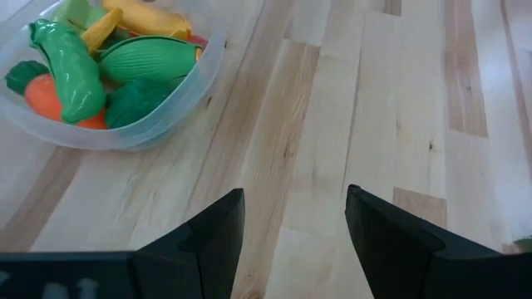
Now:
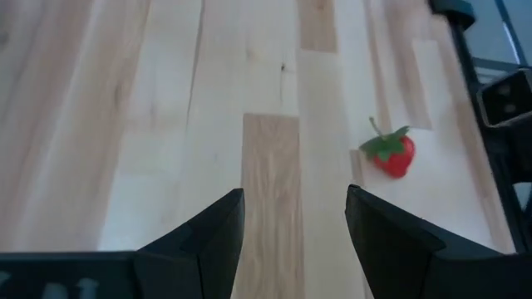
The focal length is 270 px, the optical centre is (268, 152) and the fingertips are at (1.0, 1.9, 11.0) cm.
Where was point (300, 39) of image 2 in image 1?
[449, 119]
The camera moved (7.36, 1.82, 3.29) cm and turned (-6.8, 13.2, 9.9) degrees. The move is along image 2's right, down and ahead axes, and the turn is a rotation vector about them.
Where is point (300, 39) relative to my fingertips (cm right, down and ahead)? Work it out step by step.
Same point in image 1: (449, 119)
Lens distortion: small
Corrected for the turn = (449, 119) rotated by (6.8, -13.2, -9.9) degrees = (363, 68)
Parallax in x = 363 - 300 = 63 px
Pixels from centre = 363 - 268 = 95 px
Depth = (focal length * move right - pixels from centre * move ahead) / parallax = (270 * 7.36 - 95 * 3.29) / 63 = (1987.2 - 312.55) / 63 = 1674.65 / 63 = 26.6 cm
Right of the camera = (x - centre x) * depth / focal length = (300 - 268) * 26.6 / 270 = 3.2 cm
Down from the camera = (y - centre y) * depth / focal length = (39 - 152) * 26.6 / 270 = -11.1 cm
From the fingertips = (right, down, depth) - fingertips = (3.2, -11.1, 26.6) - (1.0, 1.9, 11.0) = (2.2, -13.0, 15.6) cm
If I closed now, would that point be between the fingertips? no
